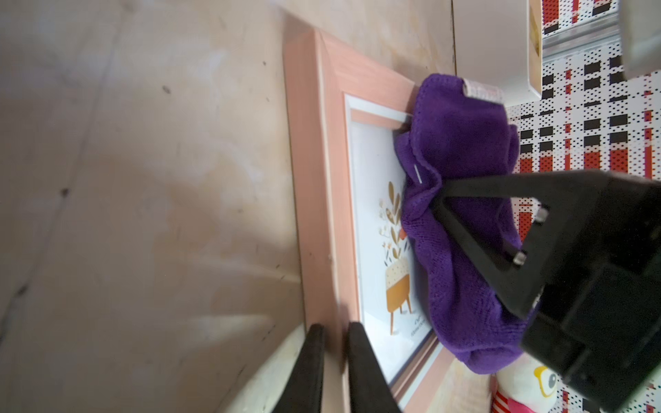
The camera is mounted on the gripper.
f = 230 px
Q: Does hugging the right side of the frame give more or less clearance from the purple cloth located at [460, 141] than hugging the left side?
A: less
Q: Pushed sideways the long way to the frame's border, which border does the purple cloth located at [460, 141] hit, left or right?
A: left
